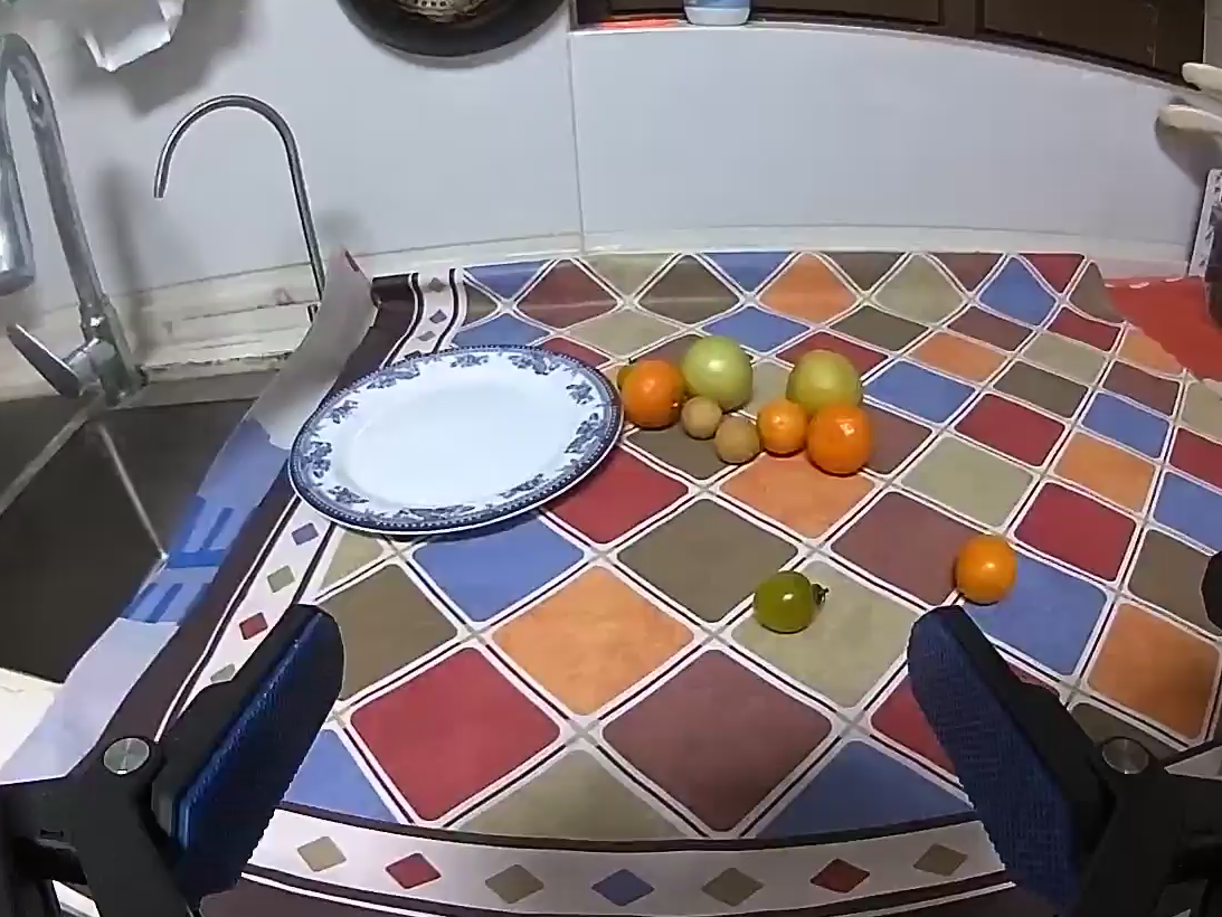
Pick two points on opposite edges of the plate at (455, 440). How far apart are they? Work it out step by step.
Actual size ≈ 21.9 cm
Edge pixels: (290, 474), (619, 408)
Size in the image = √((619 − 290)² + (474 − 408)²) = 336 px
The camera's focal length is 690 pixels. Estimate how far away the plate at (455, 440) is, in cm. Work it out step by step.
Depth = focal length × actual size / size in the image = 690 × 21.9 / 336 = 45.0 cm
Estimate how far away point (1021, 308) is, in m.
0.588
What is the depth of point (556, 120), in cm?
56.7
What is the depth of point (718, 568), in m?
0.338
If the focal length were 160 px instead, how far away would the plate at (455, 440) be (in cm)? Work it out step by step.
Depth = focal length × actual size / size in the image = 160 × 21.9 / 336 = 10.4 cm
